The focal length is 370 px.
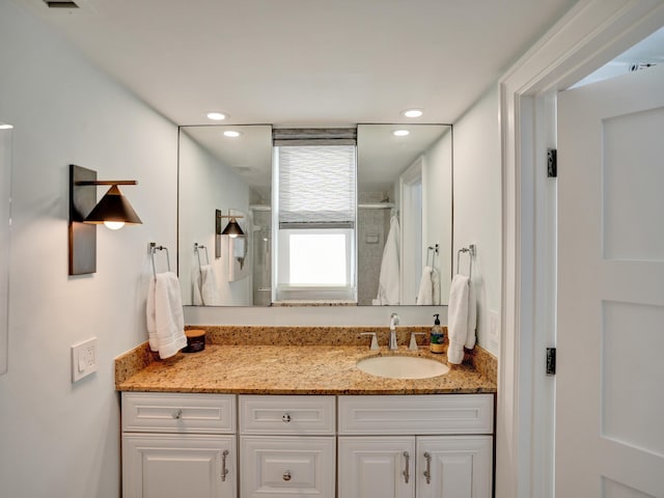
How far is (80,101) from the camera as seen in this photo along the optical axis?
1.40 m

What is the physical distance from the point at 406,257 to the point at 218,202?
120cm

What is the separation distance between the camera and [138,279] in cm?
182

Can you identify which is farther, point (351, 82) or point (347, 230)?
point (347, 230)

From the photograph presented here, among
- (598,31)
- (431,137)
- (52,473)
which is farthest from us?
(431,137)

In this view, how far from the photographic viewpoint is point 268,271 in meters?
2.25

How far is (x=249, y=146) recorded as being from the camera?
226 centimetres

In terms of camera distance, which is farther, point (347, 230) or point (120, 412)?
point (347, 230)

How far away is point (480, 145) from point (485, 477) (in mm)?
1522

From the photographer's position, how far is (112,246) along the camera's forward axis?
5.25ft

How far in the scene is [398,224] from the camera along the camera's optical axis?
2238 millimetres

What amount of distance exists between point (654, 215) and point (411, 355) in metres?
1.28

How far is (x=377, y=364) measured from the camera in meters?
2.03

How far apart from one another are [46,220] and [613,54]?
1.86 metres

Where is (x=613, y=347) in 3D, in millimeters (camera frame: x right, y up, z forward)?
(926, -322, 1209)

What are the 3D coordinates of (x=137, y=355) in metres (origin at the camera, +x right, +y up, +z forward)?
(-0.95, -0.52, 1.79)

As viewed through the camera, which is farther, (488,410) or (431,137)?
(431,137)

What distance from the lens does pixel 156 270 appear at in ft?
6.55

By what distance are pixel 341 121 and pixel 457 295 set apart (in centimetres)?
117

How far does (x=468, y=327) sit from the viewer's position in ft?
6.05

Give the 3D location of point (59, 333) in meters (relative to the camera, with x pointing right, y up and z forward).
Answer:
(-0.96, -0.30, 1.29)

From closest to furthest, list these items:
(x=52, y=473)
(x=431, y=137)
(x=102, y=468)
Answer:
1. (x=52, y=473)
2. (x=102, y=468)
3. (x=431, y=137)

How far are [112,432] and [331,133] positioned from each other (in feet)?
6.21
